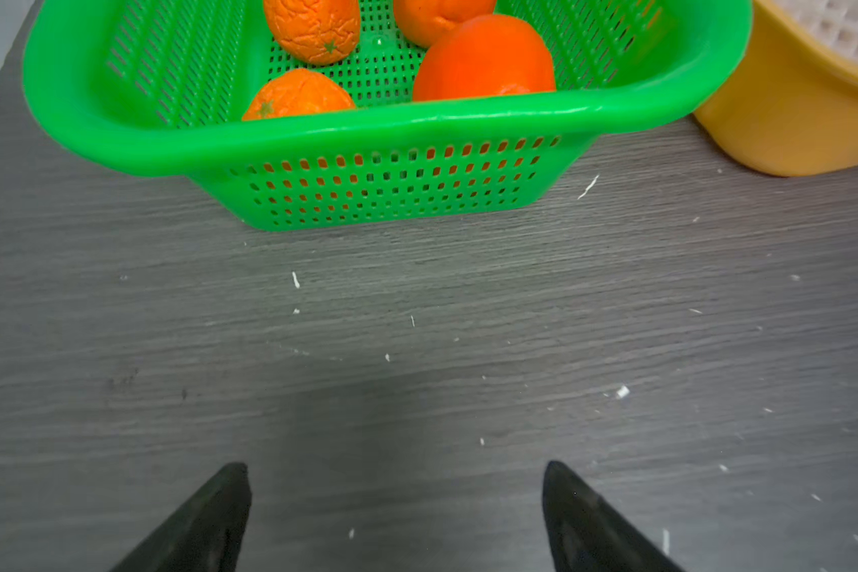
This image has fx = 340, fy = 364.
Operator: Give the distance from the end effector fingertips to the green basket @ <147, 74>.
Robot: Approximately 197 mm
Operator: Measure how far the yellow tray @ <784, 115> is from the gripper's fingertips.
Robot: Approximately 258 mm
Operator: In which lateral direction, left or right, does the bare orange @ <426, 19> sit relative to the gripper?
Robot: Right
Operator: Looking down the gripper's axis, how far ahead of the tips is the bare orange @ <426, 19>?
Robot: Approximately 209 mm
